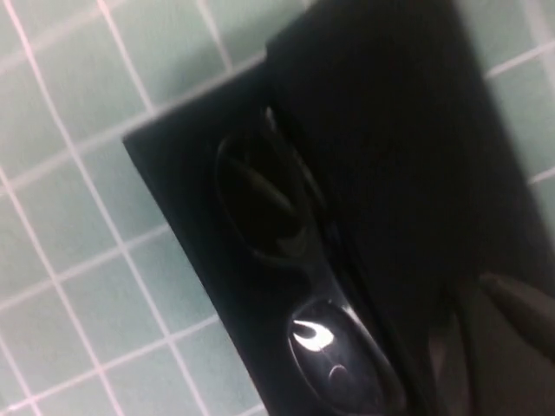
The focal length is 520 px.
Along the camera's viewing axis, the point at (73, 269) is 25.9 cm out.
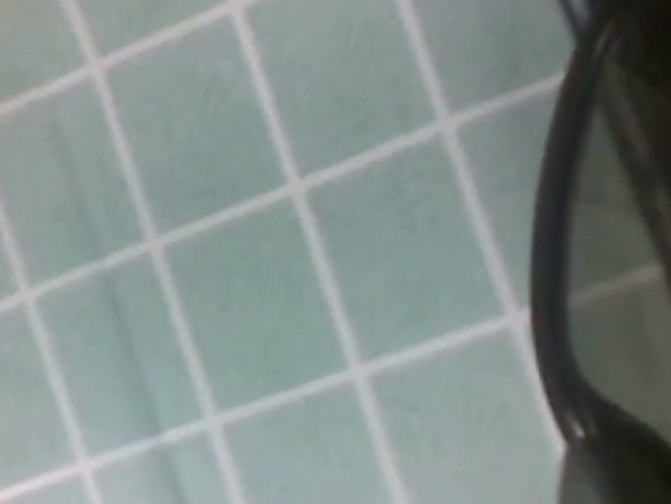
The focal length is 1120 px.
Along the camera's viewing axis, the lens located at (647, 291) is 26.7 cm out.
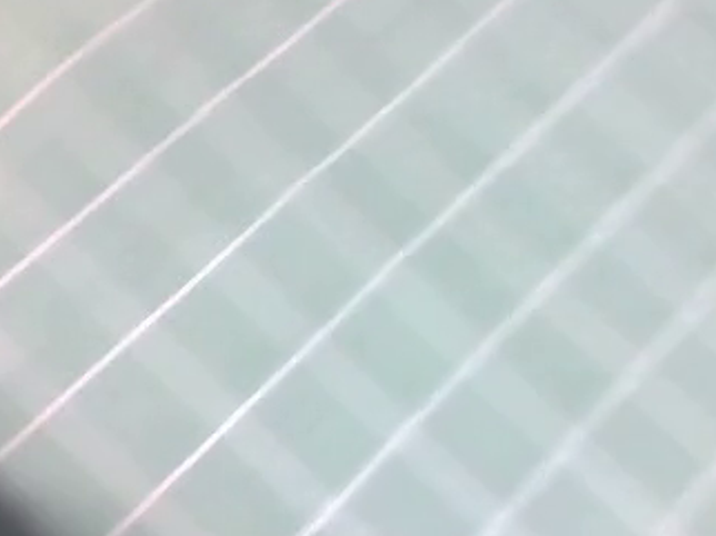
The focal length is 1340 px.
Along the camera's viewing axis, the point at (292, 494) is 46.9 cm out.
